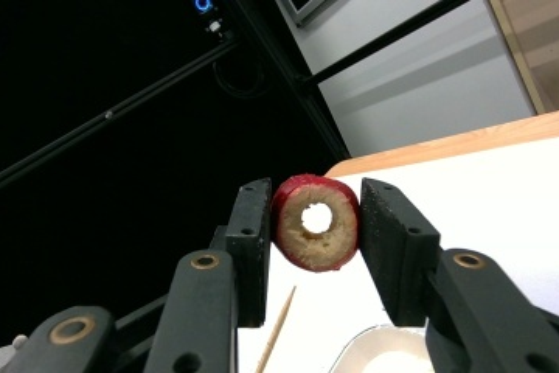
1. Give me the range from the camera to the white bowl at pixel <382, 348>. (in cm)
22.8 cm
